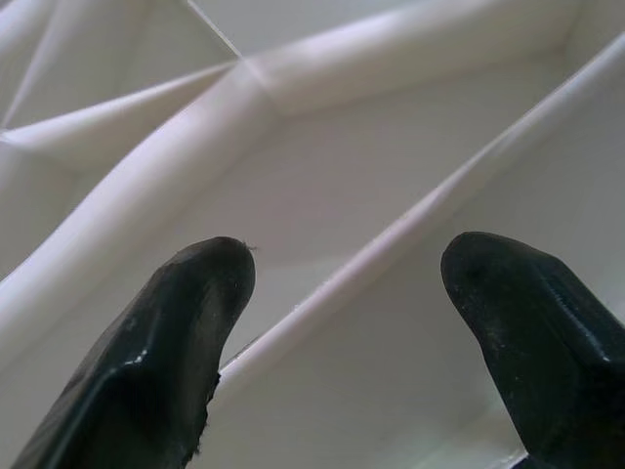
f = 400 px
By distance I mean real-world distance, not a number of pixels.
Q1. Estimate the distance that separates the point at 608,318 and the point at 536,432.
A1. 0.9 inches

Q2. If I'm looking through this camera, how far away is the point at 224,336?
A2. 3.5 inches

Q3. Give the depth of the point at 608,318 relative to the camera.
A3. 2.4 inches

